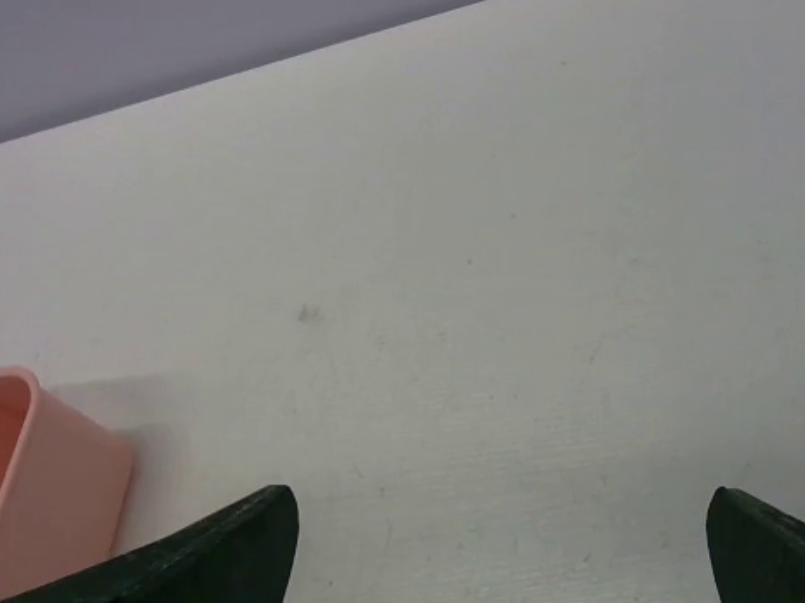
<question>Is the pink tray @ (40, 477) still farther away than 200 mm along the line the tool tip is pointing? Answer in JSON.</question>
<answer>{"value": false}</answer>
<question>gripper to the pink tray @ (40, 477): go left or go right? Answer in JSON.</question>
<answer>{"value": "left"}</answer>
